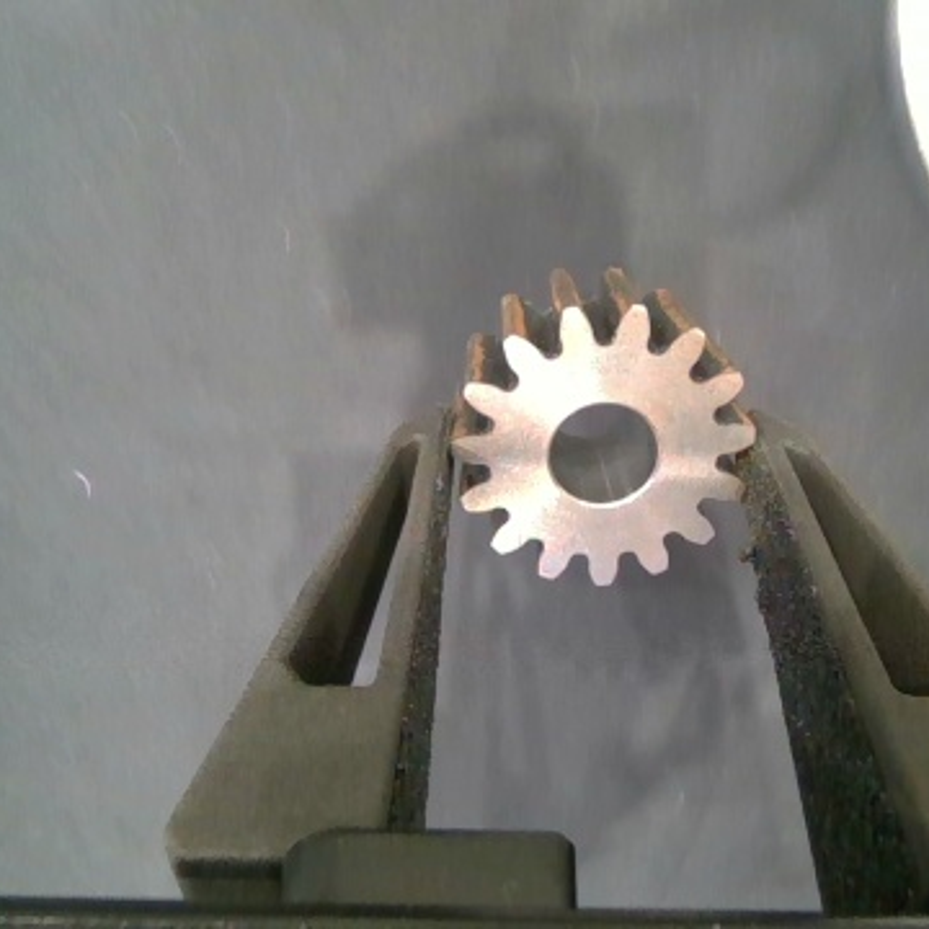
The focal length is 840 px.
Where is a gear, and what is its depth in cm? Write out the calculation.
Position in the image: (607, 491)
Edges: (464, 397), (718, 456)
Apparent span = √((718 − 464)² + (456 − 397)²) = 261 px
Actual span ≈ 3.5 cm
Distance from the camera = focal length × actual span / apparent span = 840 × 3.5 / 261 = 11.3 cm
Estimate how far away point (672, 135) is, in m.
0.172
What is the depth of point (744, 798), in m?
0.220
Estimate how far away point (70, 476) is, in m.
0.185
